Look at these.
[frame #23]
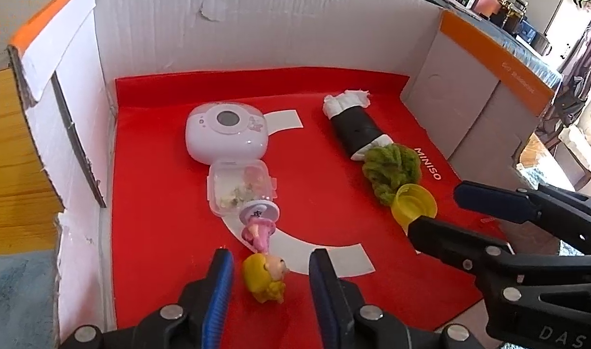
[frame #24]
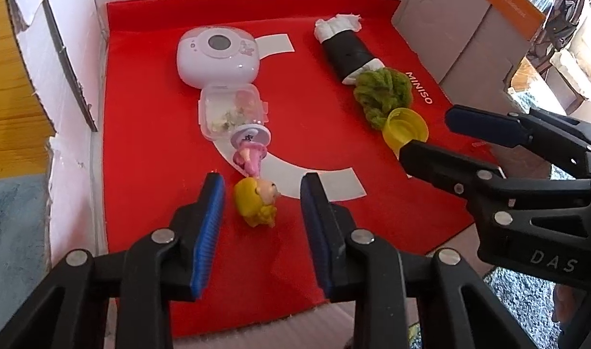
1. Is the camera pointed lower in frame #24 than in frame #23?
yes
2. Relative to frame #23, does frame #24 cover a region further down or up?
down
